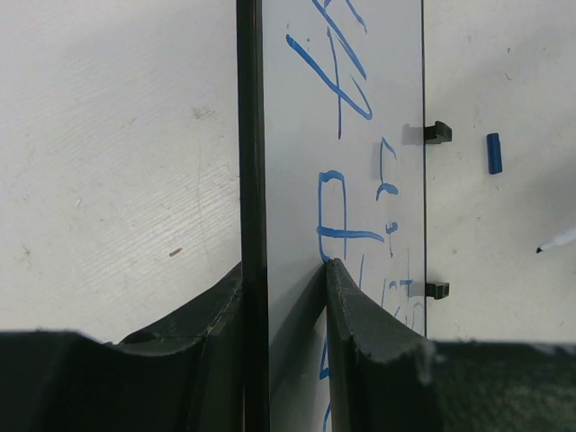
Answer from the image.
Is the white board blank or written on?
Written on

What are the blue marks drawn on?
A white board

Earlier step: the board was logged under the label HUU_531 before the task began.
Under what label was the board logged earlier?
HUU_531

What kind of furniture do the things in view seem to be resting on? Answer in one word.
Table

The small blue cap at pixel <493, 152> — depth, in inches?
15.3 inches

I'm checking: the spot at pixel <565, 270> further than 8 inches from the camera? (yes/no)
yes

